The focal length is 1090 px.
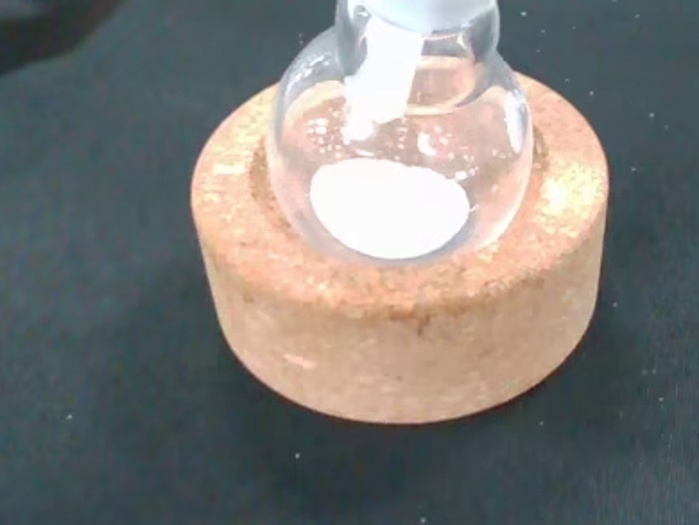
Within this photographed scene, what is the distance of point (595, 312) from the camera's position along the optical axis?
21.9cm

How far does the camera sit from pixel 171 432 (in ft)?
0.669

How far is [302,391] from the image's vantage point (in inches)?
7.93

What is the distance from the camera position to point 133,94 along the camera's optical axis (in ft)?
0.939

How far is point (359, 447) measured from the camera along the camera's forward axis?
0.198 meters

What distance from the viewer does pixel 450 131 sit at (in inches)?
7.72

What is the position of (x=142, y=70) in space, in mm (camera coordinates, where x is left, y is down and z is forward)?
(54, -50, 294)

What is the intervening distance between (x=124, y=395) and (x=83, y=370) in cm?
1.2

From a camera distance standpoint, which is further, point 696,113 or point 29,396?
point 696,113

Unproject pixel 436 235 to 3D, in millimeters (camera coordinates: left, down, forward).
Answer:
(-15, -5, 195)

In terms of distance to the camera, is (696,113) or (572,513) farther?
(696,113)

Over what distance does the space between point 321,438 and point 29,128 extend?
4.92 inches

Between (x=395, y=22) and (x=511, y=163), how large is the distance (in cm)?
3.7

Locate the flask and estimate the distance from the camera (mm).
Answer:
(404, 140), 196 mm

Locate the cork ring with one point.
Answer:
(398, 301)

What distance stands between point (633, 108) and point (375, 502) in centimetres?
13.0

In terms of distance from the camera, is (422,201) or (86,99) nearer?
(422,201)

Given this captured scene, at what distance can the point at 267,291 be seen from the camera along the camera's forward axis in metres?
0.188

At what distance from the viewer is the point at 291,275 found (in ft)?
0.617
